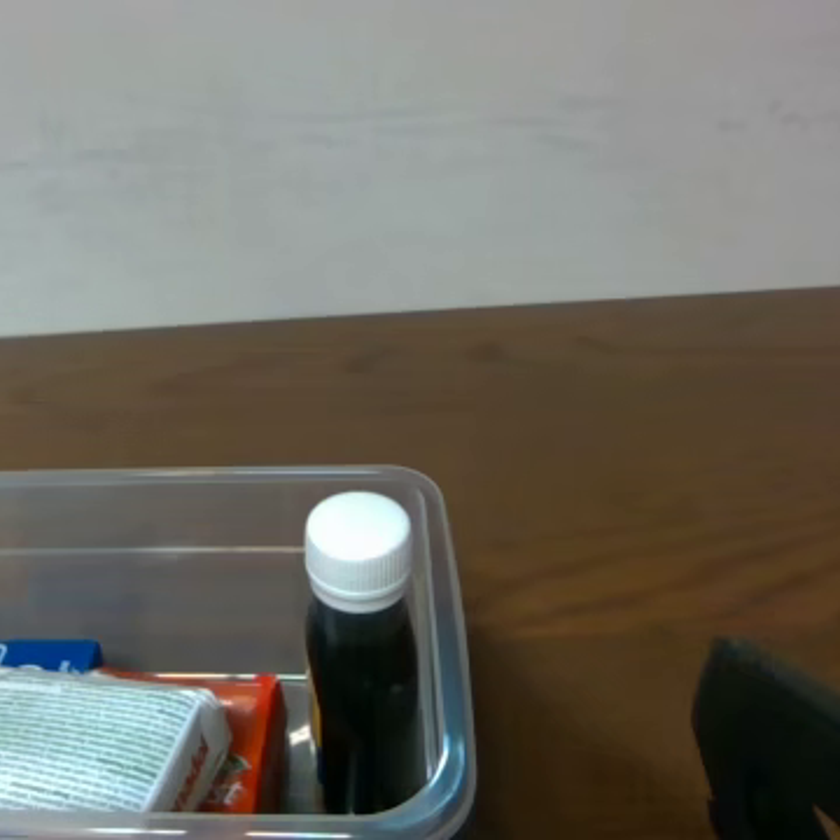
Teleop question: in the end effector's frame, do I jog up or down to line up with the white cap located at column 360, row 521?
Down.
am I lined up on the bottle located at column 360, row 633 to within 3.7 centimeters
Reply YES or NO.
NO.
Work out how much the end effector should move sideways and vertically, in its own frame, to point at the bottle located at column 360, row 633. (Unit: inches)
Right by 0.4 inches, then down by 2.5 inches.
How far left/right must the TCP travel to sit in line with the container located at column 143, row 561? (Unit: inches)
Left by 2.6 inches.
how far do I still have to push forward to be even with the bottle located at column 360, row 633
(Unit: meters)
Around 0.085 meters.
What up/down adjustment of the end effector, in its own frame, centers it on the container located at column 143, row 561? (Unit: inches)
Down by 3.7 inches.
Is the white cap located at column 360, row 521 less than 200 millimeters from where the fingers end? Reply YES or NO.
YES.
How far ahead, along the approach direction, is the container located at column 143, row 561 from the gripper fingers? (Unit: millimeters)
Around 160 millimeters.
